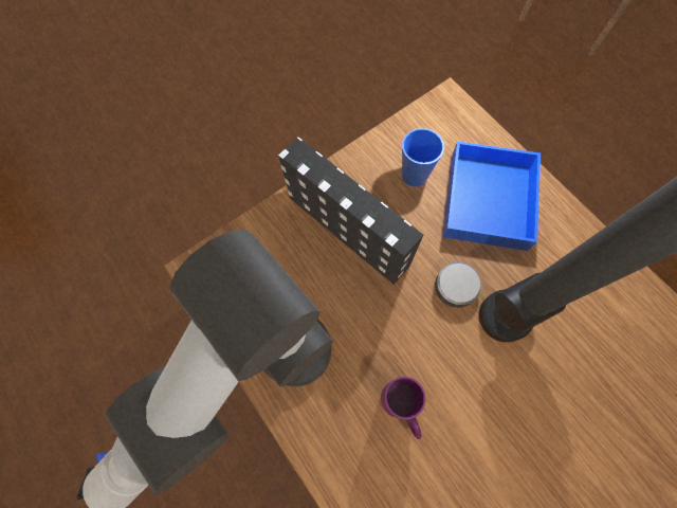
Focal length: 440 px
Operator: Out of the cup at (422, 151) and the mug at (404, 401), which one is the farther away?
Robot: The cup, by depth.
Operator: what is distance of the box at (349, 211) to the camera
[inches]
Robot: Its depth is about 29 inches.
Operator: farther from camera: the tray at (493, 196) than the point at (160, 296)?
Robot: no
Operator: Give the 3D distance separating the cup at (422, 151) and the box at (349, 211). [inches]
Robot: Around 11 inches, point to point.
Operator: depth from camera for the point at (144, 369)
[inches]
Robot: 67 inches, roughly.
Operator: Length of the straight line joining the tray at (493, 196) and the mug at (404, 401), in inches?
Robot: Close to 18 inches.
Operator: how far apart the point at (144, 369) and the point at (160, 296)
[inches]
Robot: 11 inches
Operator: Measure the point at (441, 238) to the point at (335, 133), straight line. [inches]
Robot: About 49 inches apart.
